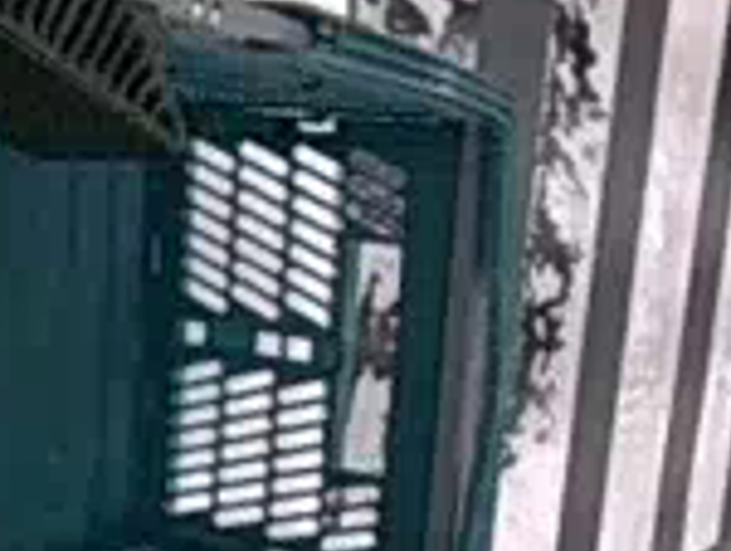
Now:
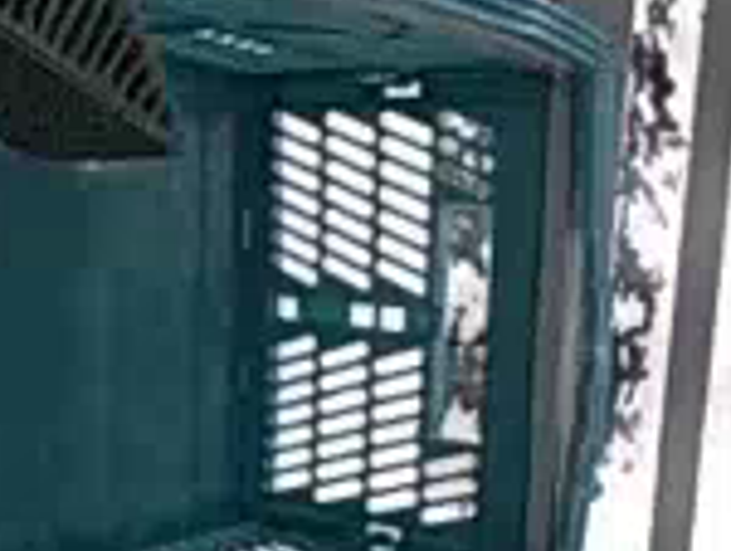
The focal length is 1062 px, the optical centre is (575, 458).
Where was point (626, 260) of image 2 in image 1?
[543, 232]
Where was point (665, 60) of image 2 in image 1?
[587, 31]
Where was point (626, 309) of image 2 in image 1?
[542, 281]
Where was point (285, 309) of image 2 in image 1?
[191, 334]
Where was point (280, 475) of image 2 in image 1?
[181, 497]
